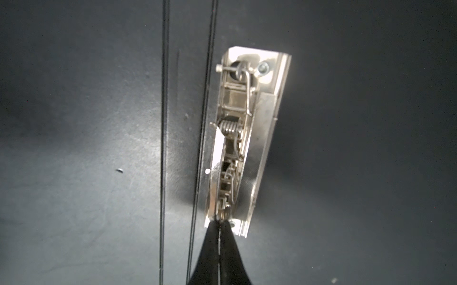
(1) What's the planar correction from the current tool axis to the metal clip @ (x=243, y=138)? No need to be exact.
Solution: To line the gripper up with the metal clip @ (x=243, y=138) in its own frame, it should move 13mm to the right and 49mm up.
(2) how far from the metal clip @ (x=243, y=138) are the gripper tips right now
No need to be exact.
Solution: From the fingertips, the distance to the metal clip @ (x=243, y=138) comes to 53mm.
